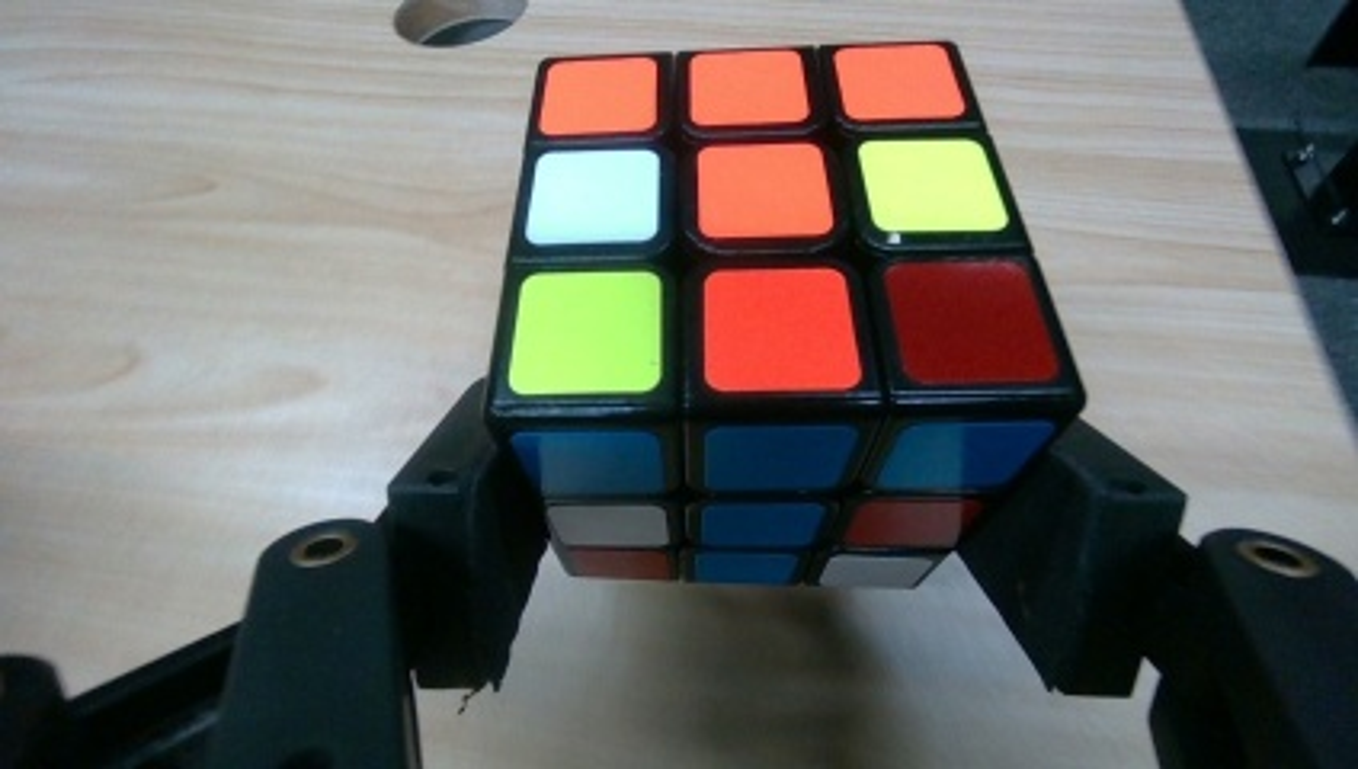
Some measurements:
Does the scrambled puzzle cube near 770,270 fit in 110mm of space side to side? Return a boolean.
true
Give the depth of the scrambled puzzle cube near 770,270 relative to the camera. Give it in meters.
Approximately 0.068m.
